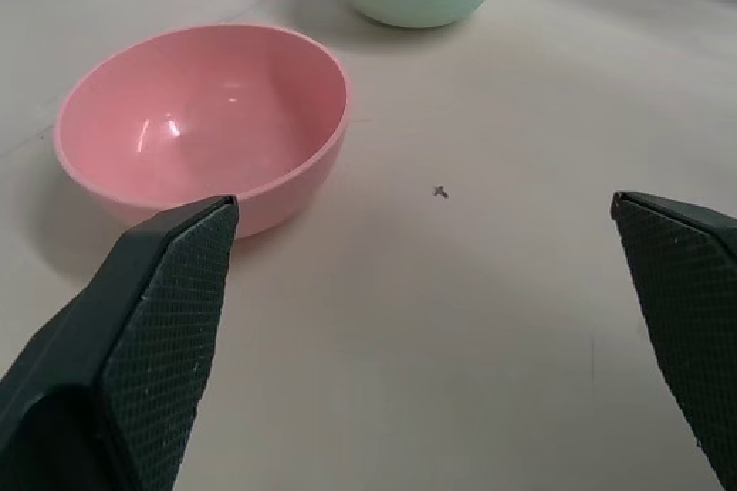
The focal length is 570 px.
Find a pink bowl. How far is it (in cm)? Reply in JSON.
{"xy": [205, 124], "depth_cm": 32.3}
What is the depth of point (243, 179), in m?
0.29
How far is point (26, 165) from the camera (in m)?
0.31
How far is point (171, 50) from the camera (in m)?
0.31
